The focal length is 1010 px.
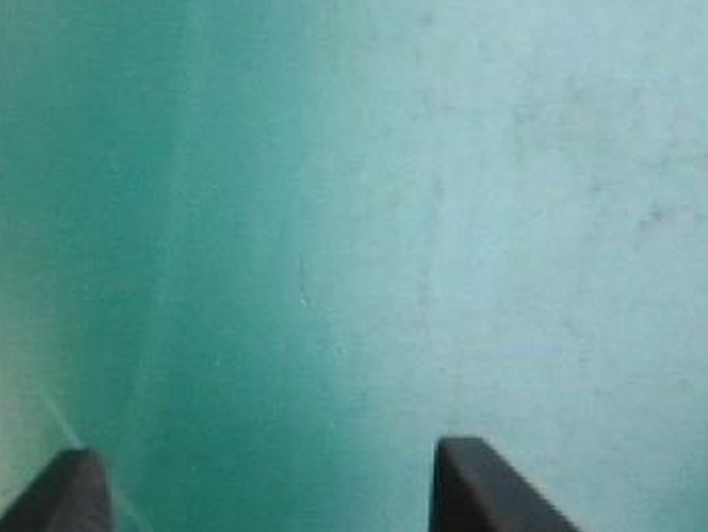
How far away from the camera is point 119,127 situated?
26.0 cm

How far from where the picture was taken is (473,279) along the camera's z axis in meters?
0.262

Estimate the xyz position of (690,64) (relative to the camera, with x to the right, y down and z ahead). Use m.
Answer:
(0.086, -0.052, 0.272)

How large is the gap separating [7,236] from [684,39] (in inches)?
7.20

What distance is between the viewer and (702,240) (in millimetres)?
267

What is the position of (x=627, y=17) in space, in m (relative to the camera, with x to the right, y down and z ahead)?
(0.071, -0.065, 0.272)

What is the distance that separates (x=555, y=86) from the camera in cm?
26.9

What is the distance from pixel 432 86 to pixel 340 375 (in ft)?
0.259

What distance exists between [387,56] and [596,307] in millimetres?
84

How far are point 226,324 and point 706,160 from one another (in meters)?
0.130

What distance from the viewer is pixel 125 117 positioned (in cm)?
26.0

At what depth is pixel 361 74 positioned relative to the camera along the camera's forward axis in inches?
10.46

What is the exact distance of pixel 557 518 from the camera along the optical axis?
0.322 ft

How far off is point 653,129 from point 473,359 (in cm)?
7.5

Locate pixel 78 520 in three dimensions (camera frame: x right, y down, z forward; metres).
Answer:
(-0.027, 0.025, 0.099)

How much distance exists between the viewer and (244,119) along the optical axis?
262 millimetres

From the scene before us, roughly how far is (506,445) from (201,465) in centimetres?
7.6

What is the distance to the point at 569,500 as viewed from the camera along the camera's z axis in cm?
25.9
